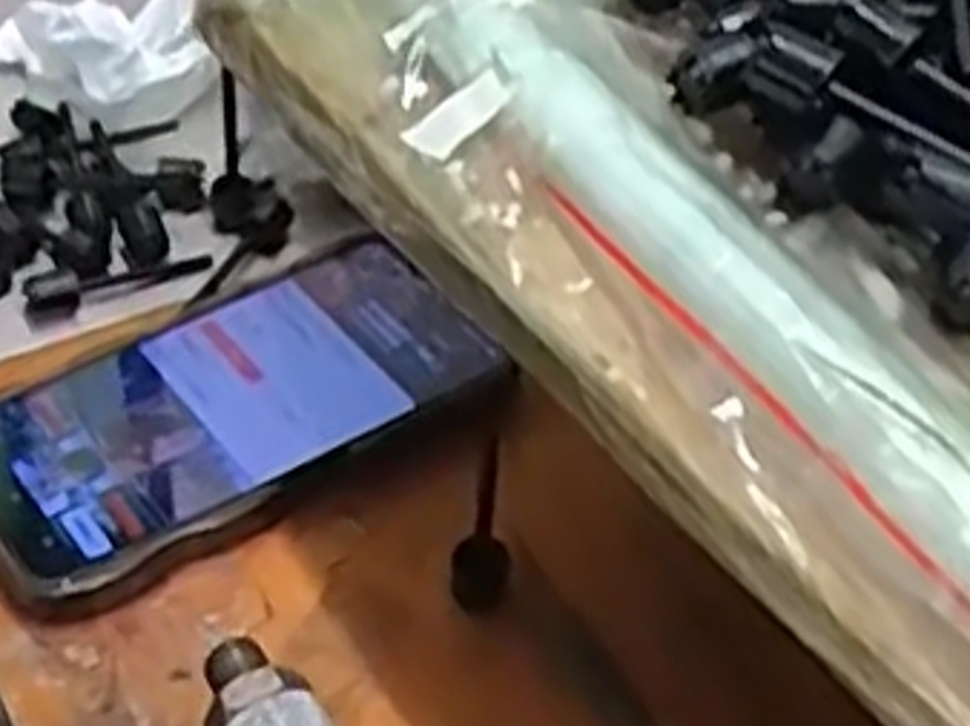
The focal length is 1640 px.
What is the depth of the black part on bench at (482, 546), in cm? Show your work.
Edge pixels: (490, 433), (490, 613)
Physical size ≈ 4.8 cm
Size in the image = 613 - 433 = 180 px
Depth = focal length × physical size / size in the image = 1640 × 4.8 / 180 = 43.7 cm
